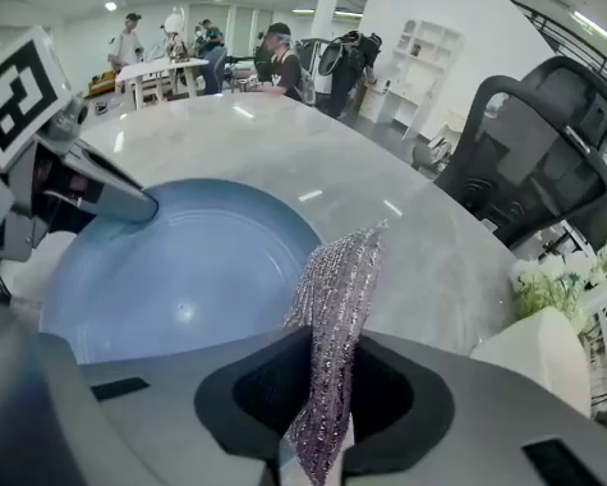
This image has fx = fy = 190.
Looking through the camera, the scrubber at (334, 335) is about 8.7 cm away.
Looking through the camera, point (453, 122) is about 194.1 cm away.
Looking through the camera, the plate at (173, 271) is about 16.3 cm away.
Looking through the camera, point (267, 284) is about 16.8 cm away.
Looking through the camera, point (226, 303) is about 15.5 cm away.
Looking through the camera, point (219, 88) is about 133.7 cm away.
